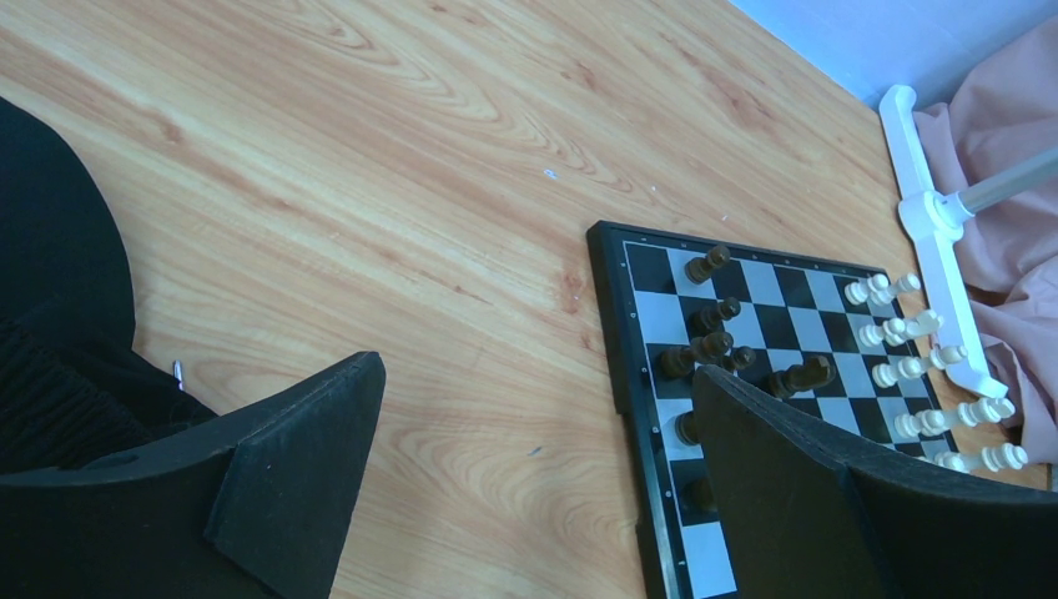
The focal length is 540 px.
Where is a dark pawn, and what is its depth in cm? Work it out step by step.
Pixel: (699, 268)
Edges: (687, 276), (729, 253)
Apparent span = √((729 − 687)² + (276 − 253)²) = 48 px
Actual span ≈ 2.8 cm
Depth = focal length × actual span ÷ apparent span = 540 × 2.8 ÷ 48 = 31.5 cm
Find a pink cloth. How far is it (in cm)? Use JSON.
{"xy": [982, 131], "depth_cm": 54.4}
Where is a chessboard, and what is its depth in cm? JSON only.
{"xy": [799, 321], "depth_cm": 36.2}
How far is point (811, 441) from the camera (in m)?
0.088
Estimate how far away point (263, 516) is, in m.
0.087
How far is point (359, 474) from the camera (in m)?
0.133
